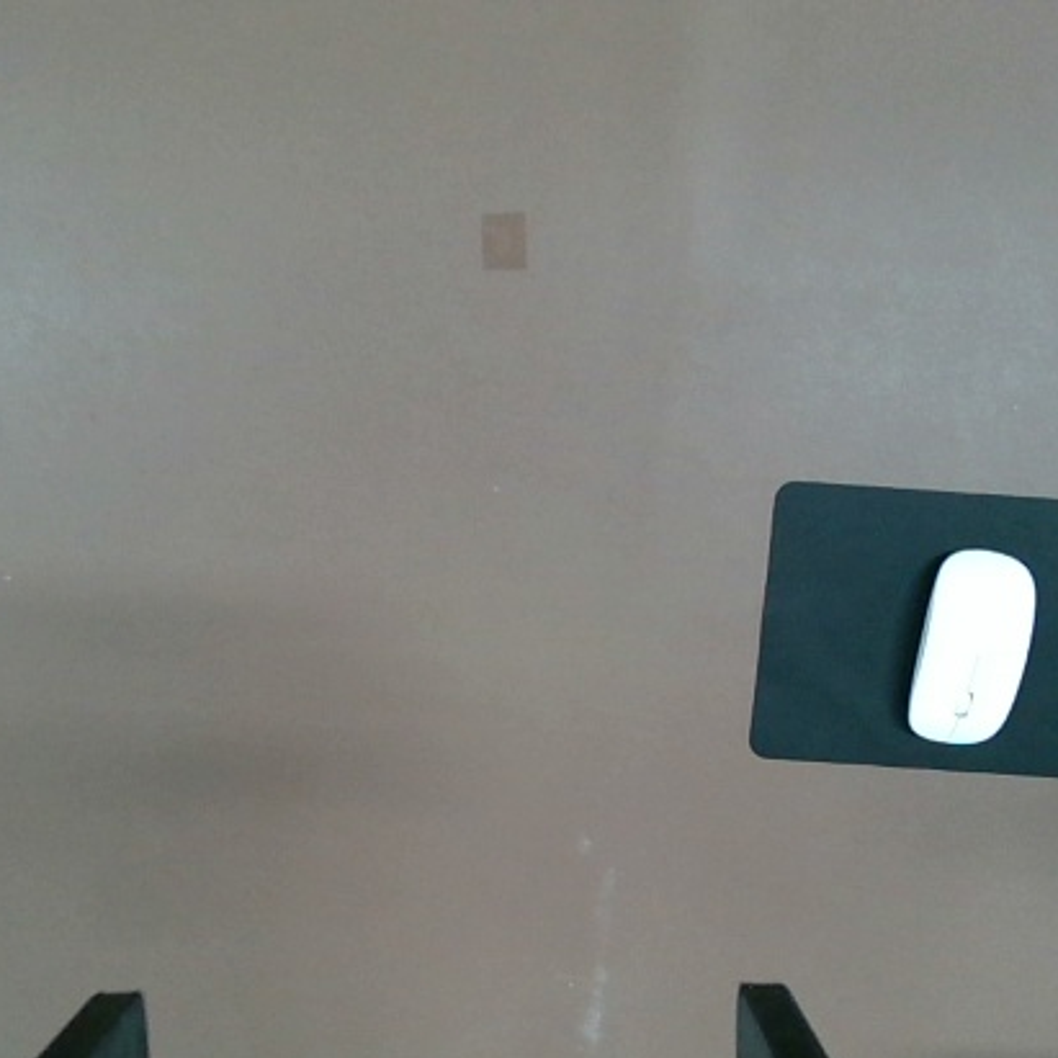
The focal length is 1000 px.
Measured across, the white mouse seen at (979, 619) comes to 5.9 cm.
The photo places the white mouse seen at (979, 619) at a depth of 55.9 cm.
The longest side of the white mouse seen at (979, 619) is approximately 11.1 cm.
